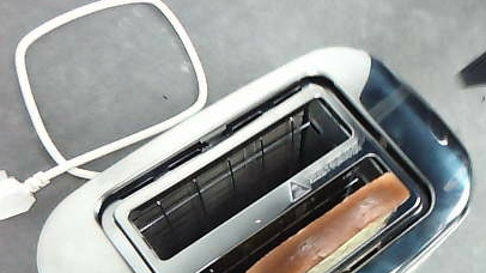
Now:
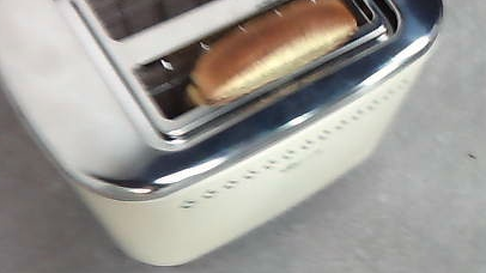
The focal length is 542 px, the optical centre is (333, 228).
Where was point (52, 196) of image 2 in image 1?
out of view
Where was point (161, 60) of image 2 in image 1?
[208, 269]
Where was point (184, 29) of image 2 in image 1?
[226, 235]
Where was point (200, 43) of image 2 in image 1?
[244, 245]
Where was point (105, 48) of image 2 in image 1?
[154, 269]
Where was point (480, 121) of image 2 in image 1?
out of view
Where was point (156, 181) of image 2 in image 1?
out of view
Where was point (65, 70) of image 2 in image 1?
out of view
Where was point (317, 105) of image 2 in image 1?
out of view
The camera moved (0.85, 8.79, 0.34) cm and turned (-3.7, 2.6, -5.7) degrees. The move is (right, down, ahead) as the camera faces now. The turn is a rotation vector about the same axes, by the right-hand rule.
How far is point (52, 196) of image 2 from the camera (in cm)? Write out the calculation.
Same point in image 1: out of view, so can't triangulate
Estimated depth ≈ 44.2 cm
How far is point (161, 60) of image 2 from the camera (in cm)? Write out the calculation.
Same point in image 1: (208, 269)
Lens distortion: small
Without the rotation = (208, 269) rotated by (3.7, -2.6, 5.7) degrees = (180, 220)
Parallax in y = 220 - 60 = 160 px
Pixels from centre = 220 - 228 = -8 px
Depth = (focal length * move down - pixels from centre * move ahead) / parallax = (542 * 8.79 - (-8) * 0.34) / 160 = (4764.18 - (-2.72)) / 160 = 4766.9 / 160 = 29.8 cm
